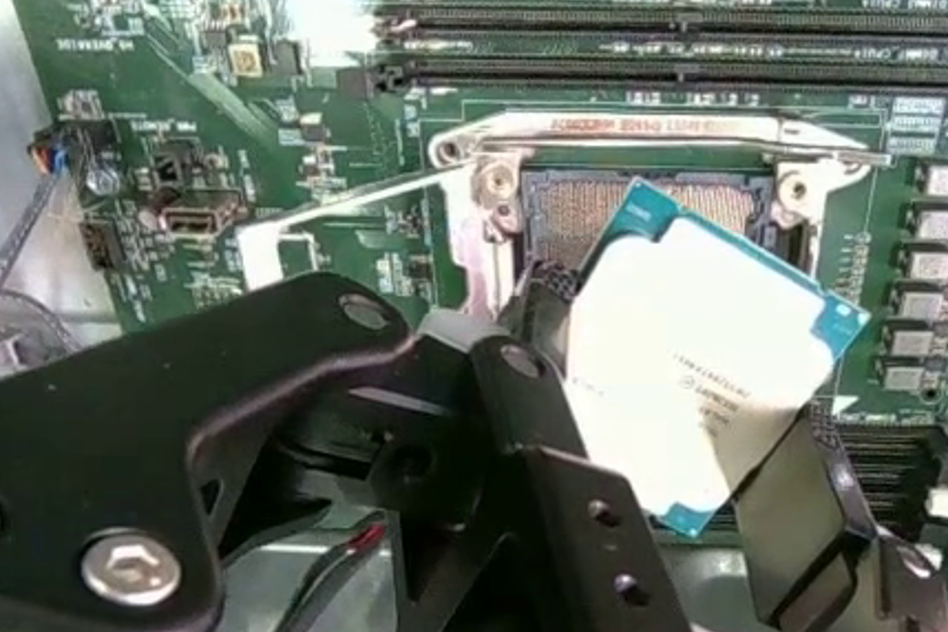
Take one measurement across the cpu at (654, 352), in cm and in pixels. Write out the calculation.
Real size ≈ 4.4 cm
Endpoints: (573, 303), (785, 430)
Size in the image = √((785 - 573)² + (430 - 303)²) = 247 px
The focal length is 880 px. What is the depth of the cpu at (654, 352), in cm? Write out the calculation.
Distance = focal length × real size / size in the image = 880 × 4.4 / 247 = 15.7 cm
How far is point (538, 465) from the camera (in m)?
0.093
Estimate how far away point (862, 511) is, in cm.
13.5
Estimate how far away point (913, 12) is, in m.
0.183
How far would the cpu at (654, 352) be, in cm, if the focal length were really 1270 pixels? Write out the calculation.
Distance = focal length × real size / size in the image = 1270 × 4.4 / 247 = 22.6 cm
